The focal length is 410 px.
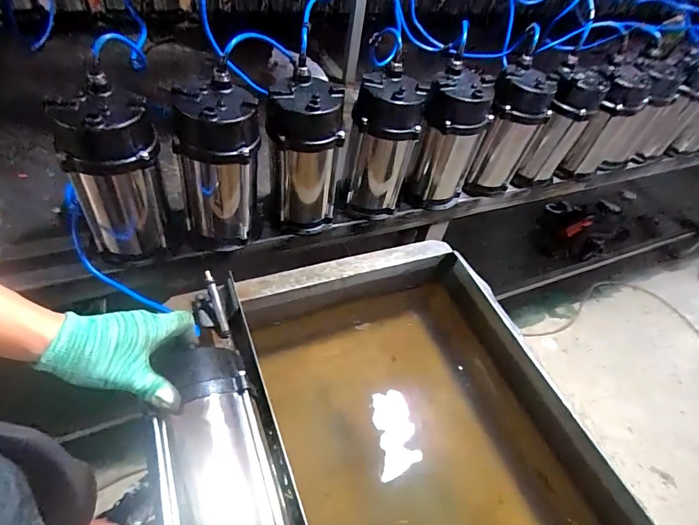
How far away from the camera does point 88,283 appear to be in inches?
25.45

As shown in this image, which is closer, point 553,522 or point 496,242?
point 553,522

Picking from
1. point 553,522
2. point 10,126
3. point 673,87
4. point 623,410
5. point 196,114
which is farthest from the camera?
point 623,410

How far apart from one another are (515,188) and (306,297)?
56.7 cm

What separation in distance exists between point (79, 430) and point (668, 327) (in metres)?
2.124

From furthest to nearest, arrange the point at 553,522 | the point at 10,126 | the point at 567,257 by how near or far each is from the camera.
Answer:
the point at 567,257, the point at 10,126, the point at 553,522

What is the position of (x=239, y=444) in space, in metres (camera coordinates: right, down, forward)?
(-0.115, 0.190, 0.424)

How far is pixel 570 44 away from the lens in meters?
0.936

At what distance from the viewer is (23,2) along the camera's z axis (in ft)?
3.622

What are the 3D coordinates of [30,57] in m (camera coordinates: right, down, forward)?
(-0.836, -0.538, 1.065)

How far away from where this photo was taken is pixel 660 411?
1.395m

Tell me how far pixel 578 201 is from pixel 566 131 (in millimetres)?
1248

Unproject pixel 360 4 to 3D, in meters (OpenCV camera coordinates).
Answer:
(0.028, -0.668, 1.054)

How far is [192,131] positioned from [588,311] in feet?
5.516

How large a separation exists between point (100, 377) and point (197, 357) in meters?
0.099

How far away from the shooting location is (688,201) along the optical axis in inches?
72.38

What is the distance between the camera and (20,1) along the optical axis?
3.629 ft

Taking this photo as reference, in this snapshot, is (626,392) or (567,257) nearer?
(626,392)

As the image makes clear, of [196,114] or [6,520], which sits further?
[196,114]

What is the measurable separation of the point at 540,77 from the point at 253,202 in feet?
1.937

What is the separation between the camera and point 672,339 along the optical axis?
1643 mm

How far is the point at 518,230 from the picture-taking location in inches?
79.56

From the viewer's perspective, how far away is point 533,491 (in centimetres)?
68.9
